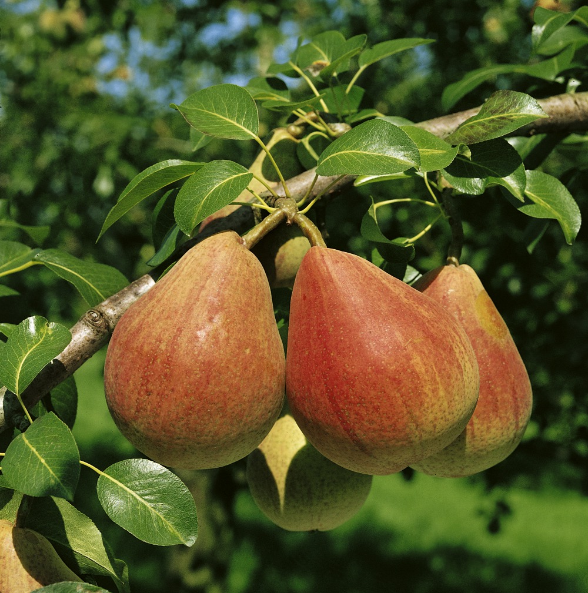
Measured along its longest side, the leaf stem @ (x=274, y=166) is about 31 millimeters.
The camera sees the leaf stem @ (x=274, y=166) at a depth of 429 millimeters.
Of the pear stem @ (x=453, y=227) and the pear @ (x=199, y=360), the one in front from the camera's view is the pear.
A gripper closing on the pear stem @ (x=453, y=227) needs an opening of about 6 millimeters.
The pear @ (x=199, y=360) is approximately 71 millimeters in width.
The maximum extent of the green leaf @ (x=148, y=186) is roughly 57 millimeters.
